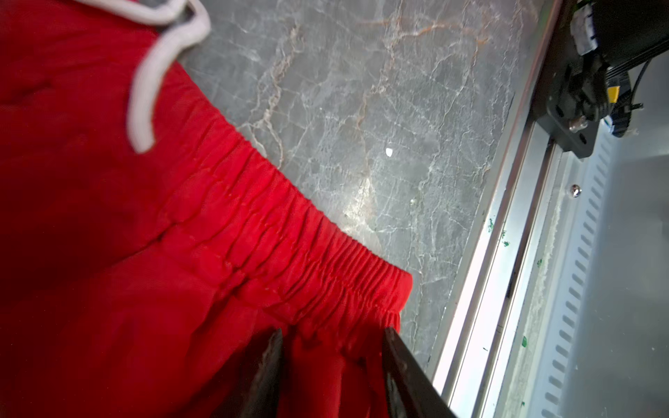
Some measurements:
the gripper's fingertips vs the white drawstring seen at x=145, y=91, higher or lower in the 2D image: lower
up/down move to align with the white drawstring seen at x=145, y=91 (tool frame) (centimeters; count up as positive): 8.5
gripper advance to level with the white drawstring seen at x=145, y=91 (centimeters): 3.1
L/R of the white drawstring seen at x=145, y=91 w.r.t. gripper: left
